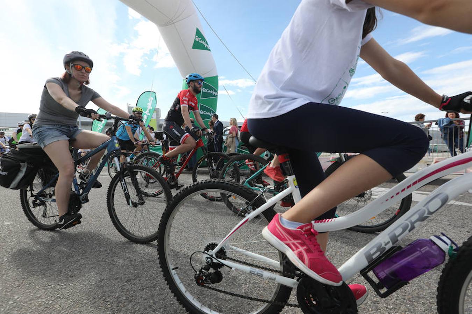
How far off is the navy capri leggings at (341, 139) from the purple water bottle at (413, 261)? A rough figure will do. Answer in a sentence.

From the purple water bottle at (413, 261) to the navy capri leggings at (341, 139) it is 41 centimetres.

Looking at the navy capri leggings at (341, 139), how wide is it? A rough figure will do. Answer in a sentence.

Edge to edge, the navy capri leggings at (341, 139) spans 32 centimetres.

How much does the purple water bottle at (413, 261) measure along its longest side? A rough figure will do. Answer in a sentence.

From one end to the other, the purple water bottle at (413, 261) is roughly 24 centimetres.

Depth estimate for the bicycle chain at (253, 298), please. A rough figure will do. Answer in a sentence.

The range from the camera to the bicycle chain at (253, 298) is 109 centimetres.

